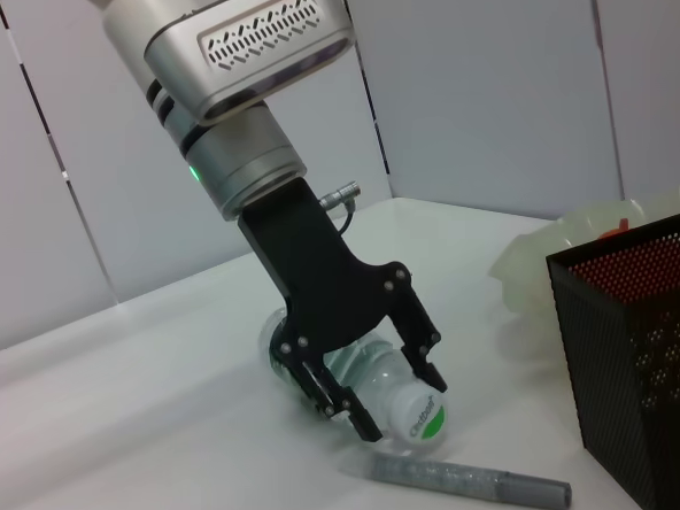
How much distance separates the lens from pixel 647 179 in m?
0.608

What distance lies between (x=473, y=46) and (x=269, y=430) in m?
0.470

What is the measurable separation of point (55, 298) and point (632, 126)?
662mm

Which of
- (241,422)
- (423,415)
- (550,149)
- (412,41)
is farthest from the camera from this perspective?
(412,41)

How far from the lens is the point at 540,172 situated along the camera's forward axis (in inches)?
28.49

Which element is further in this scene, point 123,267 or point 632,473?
point 123,267

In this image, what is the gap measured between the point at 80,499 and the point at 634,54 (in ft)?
1.750

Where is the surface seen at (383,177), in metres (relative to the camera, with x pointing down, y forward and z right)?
(-0.111, 0.995, 0.062)

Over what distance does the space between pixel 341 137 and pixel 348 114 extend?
1.28 inches

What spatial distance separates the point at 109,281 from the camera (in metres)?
0.869

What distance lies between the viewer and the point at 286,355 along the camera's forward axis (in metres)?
0.374

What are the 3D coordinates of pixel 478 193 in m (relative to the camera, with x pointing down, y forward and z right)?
(-0.073, 0.830, 0.165)

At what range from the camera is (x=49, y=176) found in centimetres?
82.0

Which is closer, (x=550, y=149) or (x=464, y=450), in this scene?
(x=464, y=450)

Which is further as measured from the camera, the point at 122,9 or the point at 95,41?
the point at 95,41

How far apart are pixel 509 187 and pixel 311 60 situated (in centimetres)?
48.5

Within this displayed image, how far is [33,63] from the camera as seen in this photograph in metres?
0.791

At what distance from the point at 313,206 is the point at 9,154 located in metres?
0.559

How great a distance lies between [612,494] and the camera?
337mm

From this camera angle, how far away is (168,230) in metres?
0.886

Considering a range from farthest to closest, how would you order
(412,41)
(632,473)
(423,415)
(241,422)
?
(412,41), (241,422), (423,415), (632,473)

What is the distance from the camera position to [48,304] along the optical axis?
33.27 inches

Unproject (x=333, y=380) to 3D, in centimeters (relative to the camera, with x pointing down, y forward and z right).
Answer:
(6.9, 38.2, -0.3)
